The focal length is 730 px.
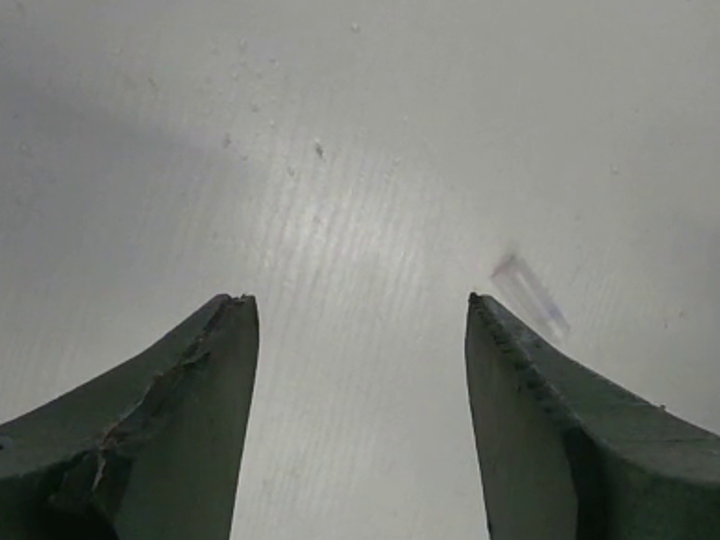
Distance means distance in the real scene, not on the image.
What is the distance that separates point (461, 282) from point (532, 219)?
4.1 cm

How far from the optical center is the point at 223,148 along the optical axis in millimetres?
265

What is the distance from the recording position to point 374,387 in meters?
0.303

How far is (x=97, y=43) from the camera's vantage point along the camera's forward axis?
24.4cm

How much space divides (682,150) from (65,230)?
0.869 ft

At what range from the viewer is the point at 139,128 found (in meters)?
0.254

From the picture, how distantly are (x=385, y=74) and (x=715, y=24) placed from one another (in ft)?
0.529

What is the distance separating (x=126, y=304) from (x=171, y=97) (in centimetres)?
7.7

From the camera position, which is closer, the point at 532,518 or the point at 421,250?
the point at 532,518

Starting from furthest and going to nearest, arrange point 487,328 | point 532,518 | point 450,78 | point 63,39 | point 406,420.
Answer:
1. point 406,420
2. point 450,78
3. point 63,39
4. point 487,328
5. point 532,518

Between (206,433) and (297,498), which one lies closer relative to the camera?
(206,433)

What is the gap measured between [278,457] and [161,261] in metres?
0.093

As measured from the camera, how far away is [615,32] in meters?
0.306

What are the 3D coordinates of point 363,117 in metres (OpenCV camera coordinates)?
(0.001, -0.059, 0.279)

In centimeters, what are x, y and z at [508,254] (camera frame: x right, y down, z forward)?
(6.3, -0.7, 31.1)

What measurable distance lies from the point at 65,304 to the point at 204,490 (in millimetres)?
174

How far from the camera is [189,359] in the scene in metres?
0.105

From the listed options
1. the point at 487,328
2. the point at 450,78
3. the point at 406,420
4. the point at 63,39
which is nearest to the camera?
the point at 487,328

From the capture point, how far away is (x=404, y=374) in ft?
1.006

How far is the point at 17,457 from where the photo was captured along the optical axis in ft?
0.220

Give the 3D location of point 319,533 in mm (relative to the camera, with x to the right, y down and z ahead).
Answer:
(-17, 109, 309)

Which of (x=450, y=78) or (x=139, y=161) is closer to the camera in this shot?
(x=139, y=161)

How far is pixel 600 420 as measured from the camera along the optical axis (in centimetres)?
8.4
